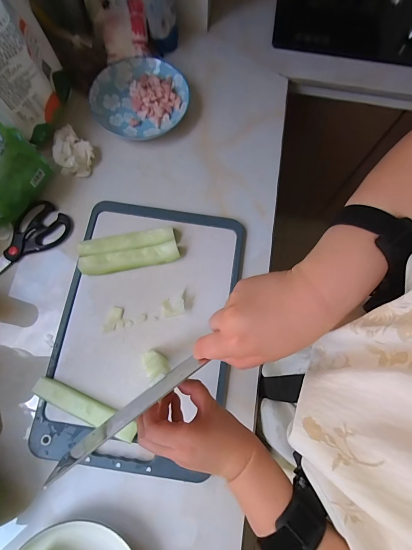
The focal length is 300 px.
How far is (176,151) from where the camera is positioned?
2.005 ft

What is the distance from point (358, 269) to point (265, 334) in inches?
3.48

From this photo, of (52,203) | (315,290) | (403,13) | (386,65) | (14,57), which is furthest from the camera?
(403,13)

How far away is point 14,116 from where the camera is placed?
19.88 inches

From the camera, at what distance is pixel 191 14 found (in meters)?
0.679

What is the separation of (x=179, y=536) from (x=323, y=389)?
37.9cm

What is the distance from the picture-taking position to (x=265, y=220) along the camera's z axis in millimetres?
581

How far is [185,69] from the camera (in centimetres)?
65.5

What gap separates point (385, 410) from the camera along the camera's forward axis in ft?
0.623

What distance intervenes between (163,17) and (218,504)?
2.898 ft

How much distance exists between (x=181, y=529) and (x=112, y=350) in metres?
0.281

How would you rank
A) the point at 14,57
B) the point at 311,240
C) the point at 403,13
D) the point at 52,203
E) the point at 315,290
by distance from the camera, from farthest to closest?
the point at 311,240 > the point at 403,13 > the point at 52,203 > the point at 14,57 > the point at 315,290

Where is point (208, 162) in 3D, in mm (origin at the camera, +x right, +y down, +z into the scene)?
(5, -232, 626)

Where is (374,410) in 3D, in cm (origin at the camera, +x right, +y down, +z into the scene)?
(10.9, 8.7, 19.6)

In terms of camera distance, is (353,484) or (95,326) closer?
(353,484)

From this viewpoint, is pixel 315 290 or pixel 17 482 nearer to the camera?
pixel 315 290

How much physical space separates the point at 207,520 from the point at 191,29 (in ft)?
3.187

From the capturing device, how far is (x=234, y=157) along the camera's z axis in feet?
2.076

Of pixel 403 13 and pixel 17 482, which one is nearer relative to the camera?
pixel 17 482

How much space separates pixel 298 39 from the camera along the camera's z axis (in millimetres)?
742

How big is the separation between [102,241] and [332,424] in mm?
448

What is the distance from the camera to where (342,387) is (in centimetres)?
22.4

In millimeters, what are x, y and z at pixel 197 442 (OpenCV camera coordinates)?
(-8, 161, 292)
